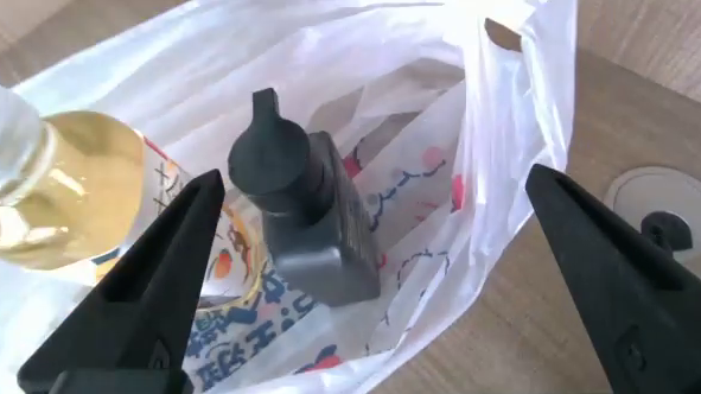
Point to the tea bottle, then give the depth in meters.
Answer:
(59,191), 0.128 meters

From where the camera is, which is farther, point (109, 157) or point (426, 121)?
point (426, 121)

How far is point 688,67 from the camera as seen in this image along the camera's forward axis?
0.246 m

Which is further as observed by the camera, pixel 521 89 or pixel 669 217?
pixel 669 217

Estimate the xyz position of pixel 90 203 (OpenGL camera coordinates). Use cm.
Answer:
(-9.3, -0.2, -13.5)

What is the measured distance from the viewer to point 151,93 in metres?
0.195

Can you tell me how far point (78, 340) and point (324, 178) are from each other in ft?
0.317

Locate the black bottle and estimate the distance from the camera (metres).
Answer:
(307, 226), 0.155 metres

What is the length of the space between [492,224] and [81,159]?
7.24 inches

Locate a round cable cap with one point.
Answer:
(658, 208)

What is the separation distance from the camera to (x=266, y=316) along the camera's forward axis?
0.807 feet

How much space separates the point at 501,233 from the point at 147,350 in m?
0.170

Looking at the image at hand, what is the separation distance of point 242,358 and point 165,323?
0.586 feet

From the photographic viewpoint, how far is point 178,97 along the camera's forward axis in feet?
0.678

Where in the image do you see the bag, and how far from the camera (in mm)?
(355, 48), 245 mm

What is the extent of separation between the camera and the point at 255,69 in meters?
0.226

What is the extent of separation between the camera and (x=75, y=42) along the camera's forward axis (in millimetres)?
424

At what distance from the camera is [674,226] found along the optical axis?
22.9 centimetres

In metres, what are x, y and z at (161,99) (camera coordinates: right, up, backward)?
(-0.099, 0.052, -0.201)

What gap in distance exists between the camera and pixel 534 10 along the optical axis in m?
0.158

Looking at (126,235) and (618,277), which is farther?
(126,235)
